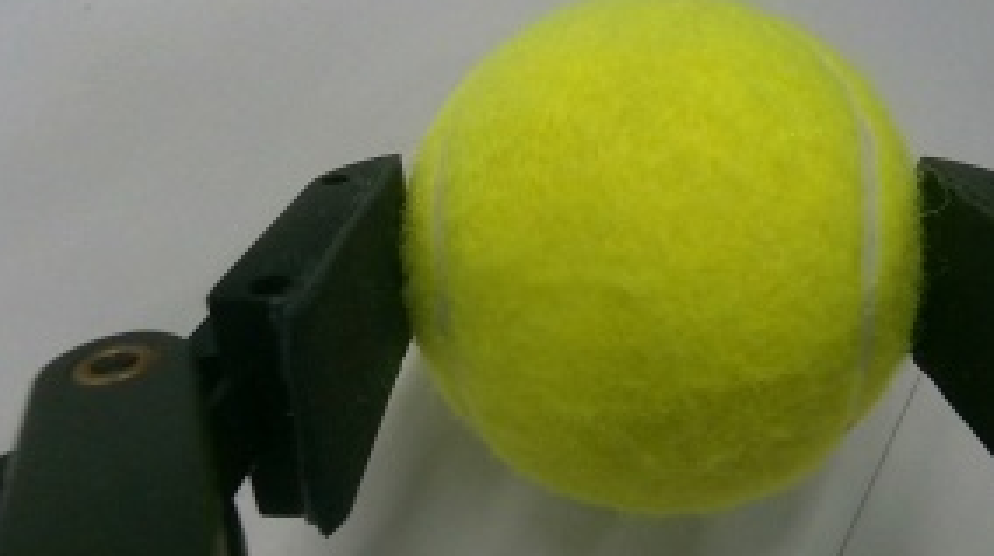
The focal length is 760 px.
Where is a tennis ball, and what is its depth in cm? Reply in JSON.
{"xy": [663, 229], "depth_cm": 7.7}
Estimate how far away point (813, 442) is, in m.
0.088
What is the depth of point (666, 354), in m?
0.079
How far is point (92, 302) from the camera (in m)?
0.116
